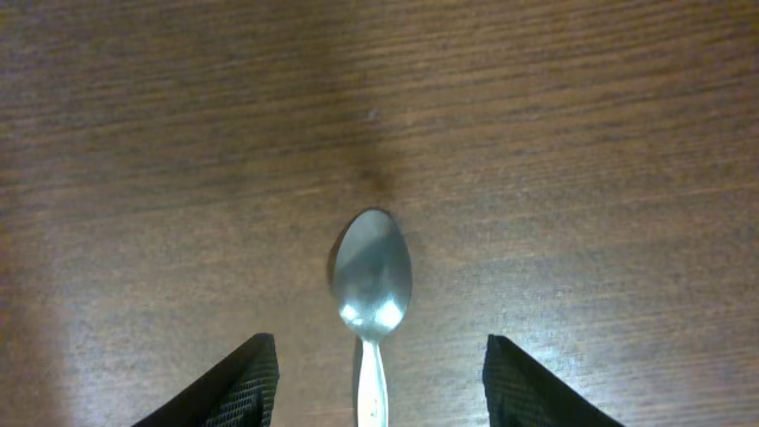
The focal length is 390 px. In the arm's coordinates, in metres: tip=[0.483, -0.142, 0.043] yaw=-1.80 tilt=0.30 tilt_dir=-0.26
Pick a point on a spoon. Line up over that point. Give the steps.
Spoon: at (372, 261)
Going straight down, the gripper lands at: (375, 295)
Offset right in the picture ≈ -0.001 m
Offset up in the picture ≈ 0.012 m
Picture right, in the arm's axes = (cos(yaw), sin(yaw)) = (cos(-1.80), sin(-1.80)) = (-0.227, -0.974)
Picture up, in the arm's axes = (-sin(yaw), cos(yaw)) = (0.974, -0.227)
Move = offset right * picture right + offset up * picture up = -0.001 * (-0.227, -0.974) + 0.012 * (0.974, -0.227) = (0.012, -0.002) m
Target = tip + move = (0.483, -0.142) + (0.012, -0.002) = (0.495, -0.144) m
Length of the move = sqrt(0.012^2 + (-0.002)^2) = 0.012 m
Lined up before moving (within 0.02 m)? 0.012 < 0.02, so yes
